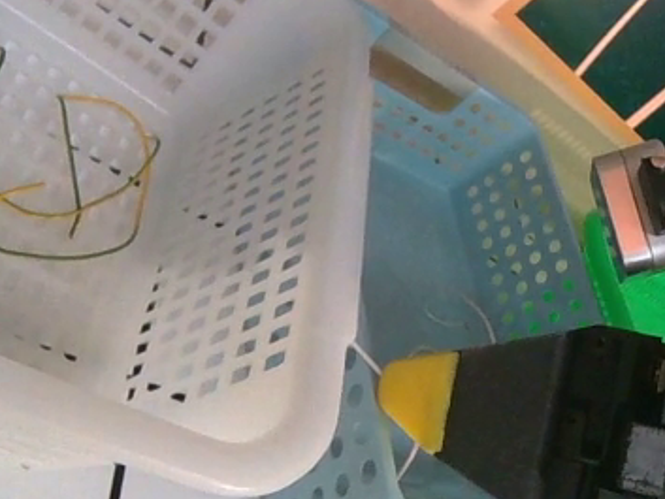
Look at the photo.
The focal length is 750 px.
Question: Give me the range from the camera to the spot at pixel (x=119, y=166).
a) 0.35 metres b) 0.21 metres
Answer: a)

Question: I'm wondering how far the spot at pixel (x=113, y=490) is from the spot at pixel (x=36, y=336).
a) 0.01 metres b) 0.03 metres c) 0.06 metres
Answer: c)

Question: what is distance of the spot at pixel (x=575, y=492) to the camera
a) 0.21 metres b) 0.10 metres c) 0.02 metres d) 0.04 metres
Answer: a)

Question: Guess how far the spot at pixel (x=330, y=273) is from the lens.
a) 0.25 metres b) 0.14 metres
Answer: a)

